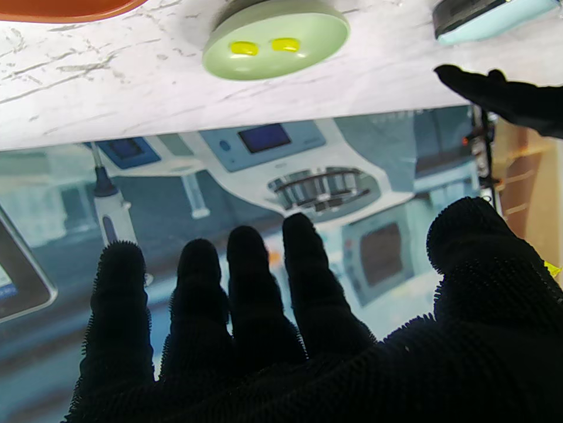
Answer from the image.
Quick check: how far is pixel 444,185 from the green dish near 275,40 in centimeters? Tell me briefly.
About 102.9 cm.
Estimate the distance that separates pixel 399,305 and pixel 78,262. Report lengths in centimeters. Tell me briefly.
I'd say 80.5 cm.
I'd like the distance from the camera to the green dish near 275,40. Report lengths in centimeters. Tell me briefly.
Looks like 23.2 cm.
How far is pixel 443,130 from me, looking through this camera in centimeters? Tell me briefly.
Pixel 443,130 sits about 113.0 cm away.
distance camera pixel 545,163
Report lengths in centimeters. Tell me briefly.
About 151.8 cm.
